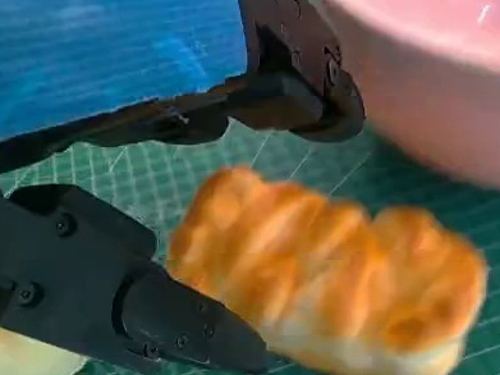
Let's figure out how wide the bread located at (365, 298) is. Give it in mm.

Looks like 63 millimetres.

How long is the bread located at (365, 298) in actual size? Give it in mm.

About 115 millimetres.

